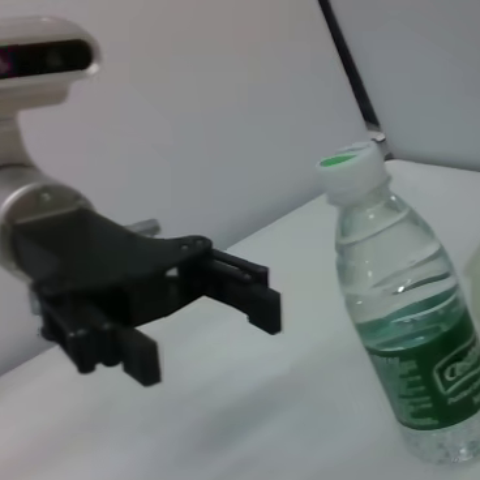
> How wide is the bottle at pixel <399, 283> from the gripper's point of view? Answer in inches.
About 2.2 in.
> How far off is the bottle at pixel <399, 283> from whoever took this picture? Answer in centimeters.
38.3 cm or so.
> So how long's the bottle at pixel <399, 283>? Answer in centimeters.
Around 17.9 cm, longest side.
